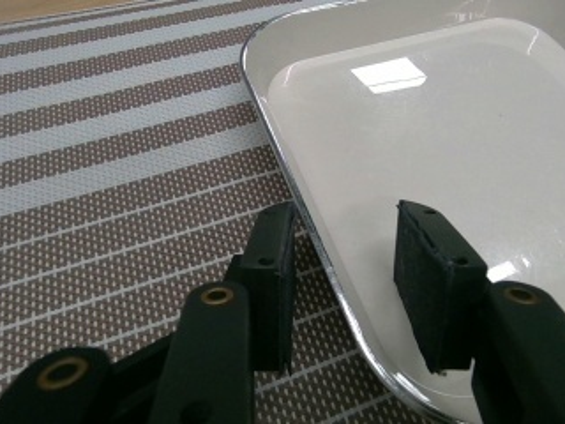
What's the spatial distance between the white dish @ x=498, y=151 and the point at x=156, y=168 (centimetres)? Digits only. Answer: 12.1
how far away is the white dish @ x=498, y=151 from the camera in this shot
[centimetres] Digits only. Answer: 13.2
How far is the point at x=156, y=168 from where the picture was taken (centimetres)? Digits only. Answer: 13.4
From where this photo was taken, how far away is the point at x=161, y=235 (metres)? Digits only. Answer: 0.121
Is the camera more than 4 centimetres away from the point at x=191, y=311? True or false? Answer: True
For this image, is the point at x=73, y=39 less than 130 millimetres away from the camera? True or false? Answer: False
